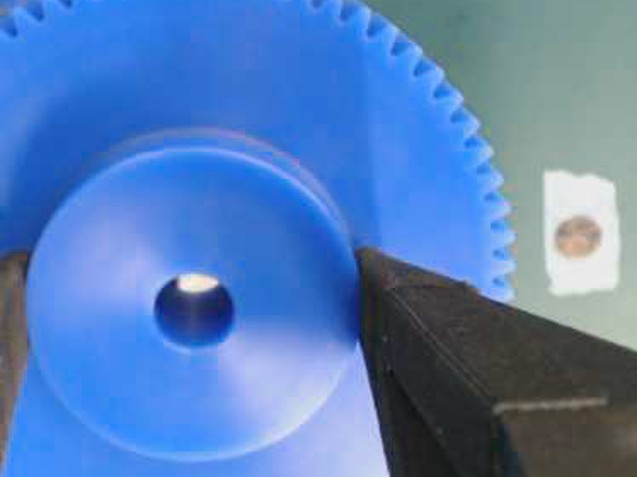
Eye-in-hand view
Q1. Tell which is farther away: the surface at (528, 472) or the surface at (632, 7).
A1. Given the surface at (528, 472) and the surface at (632, 7), the farther one from the lens is the surface at (632, 7).

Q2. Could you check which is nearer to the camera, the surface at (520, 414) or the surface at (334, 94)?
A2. Of the surface at (520, 414) and the surface at (334, 94), nearest the camera position is the surface at (520, 414).

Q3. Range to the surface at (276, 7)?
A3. The camera is separated from the surface at (276, 7) by 6.1 inches.

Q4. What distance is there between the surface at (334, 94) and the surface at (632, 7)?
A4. The distance of the surface at (334, 94) from the surface at (632, 7) is about 4.8 inches.

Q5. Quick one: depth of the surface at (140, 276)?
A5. The distance from the camera to the surface at (140, 276) is 6.0 inches.

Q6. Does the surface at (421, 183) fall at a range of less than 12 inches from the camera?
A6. yes

